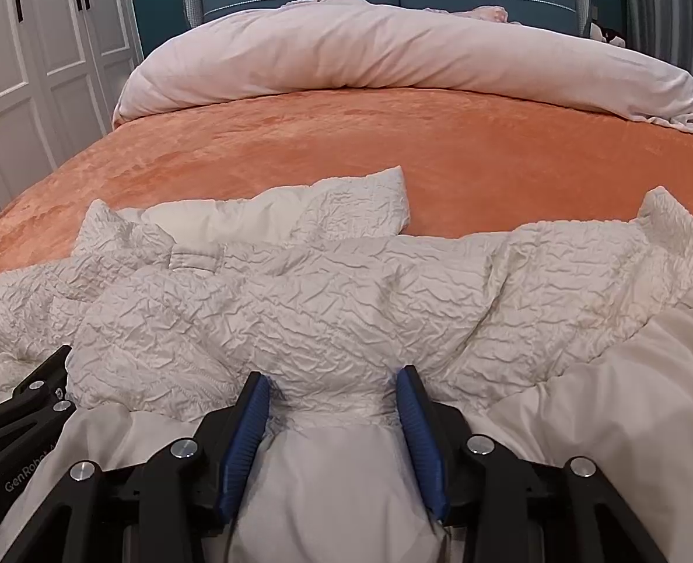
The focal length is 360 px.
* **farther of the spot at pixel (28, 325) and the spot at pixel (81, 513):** the spot at pixel (28, 325)
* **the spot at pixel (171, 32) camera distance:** 142.0 centimetres
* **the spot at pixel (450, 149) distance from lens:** 36.4 centimetres
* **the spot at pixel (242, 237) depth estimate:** 18.9 centimetres
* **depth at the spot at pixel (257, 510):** 7.2 centimetres
